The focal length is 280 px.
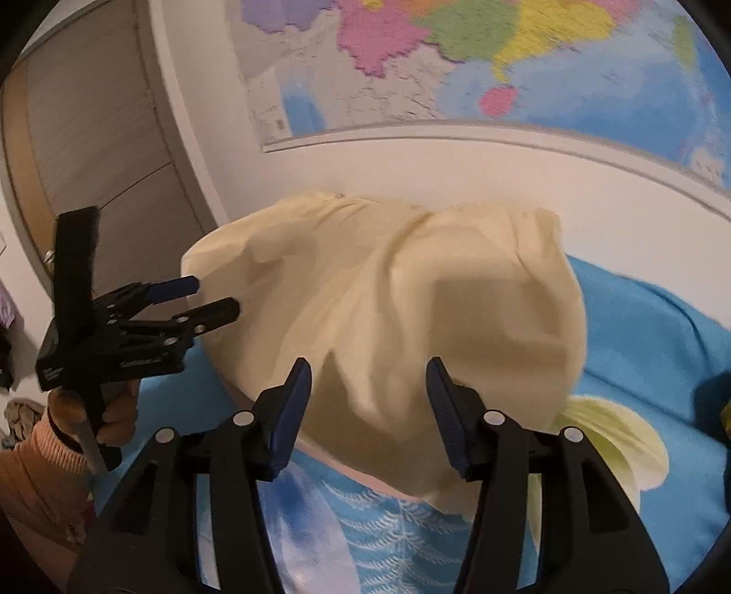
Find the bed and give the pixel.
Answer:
(649,329)

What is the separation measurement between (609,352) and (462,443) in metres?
0.188

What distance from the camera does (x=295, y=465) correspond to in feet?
0.524

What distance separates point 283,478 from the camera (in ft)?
0.502

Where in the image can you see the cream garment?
[389, 297]

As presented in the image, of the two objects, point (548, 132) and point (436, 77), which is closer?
point (548, 132)

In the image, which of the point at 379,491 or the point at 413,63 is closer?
the point at 379,491

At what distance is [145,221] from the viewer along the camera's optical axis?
0.818 meters

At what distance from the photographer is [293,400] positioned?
88 mm

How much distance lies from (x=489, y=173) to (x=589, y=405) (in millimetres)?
192

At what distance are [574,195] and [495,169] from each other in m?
0.071

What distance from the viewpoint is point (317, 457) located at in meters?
0.154

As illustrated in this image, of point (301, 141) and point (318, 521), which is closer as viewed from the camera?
point (318, 521)

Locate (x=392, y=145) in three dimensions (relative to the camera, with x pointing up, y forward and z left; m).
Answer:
(0.165, 0.272, -0.025)

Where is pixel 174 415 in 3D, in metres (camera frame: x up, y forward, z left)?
(-0.114, 0.209, 0.188)

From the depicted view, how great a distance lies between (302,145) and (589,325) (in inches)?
17.35

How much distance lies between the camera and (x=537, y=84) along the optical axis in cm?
12.7

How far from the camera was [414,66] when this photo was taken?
0.190m

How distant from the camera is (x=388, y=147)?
278mm
